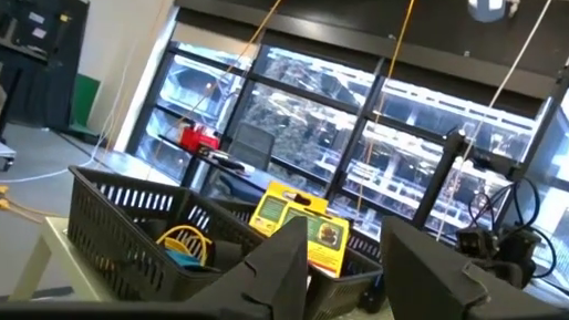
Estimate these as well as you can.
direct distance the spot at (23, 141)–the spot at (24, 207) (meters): 1.8
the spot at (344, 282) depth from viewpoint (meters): 0.3
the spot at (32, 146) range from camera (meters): 3.9
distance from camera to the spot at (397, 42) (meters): 3.3
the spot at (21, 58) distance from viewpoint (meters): 2.9
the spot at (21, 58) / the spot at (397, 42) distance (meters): 3.1
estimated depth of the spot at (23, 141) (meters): 4.0
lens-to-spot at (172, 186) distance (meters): 0.3
